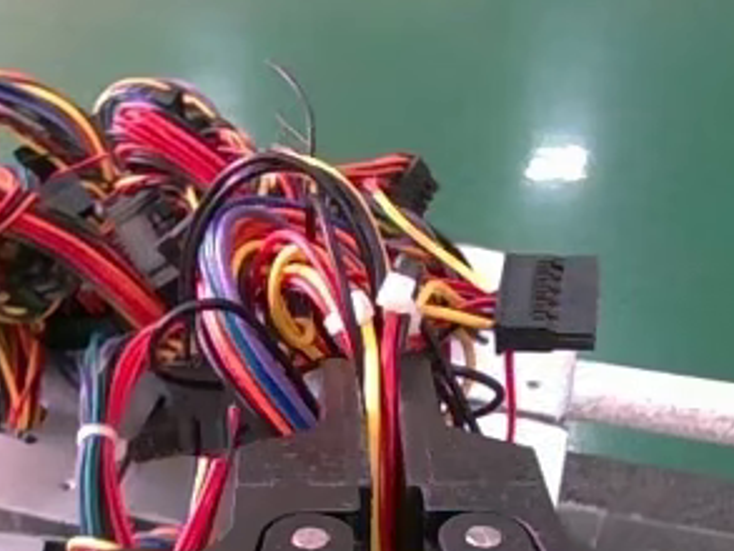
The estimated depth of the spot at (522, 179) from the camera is 223.0 cm.
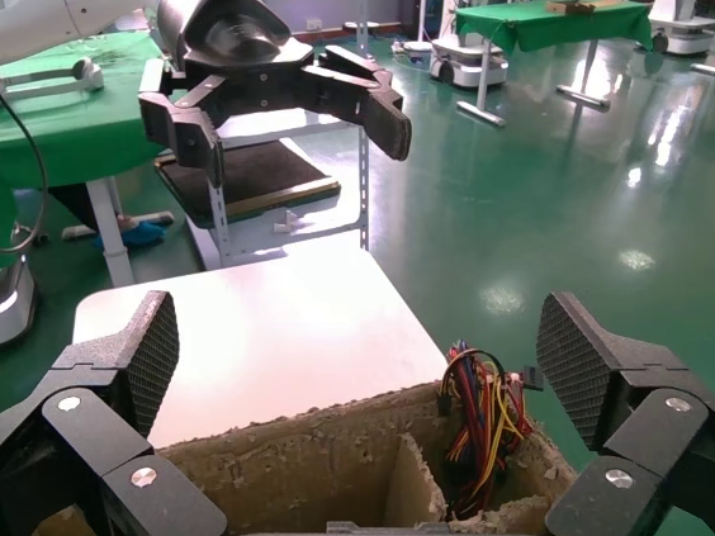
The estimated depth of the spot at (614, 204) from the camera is 277.0 cm.
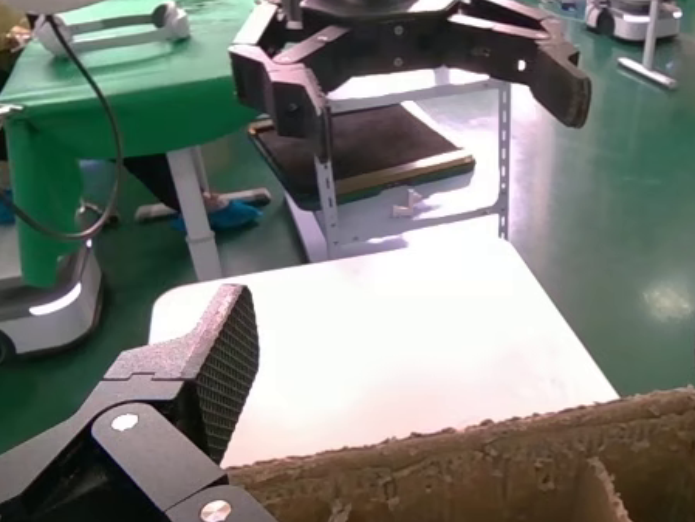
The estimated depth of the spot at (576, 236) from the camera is 232.6 cm.
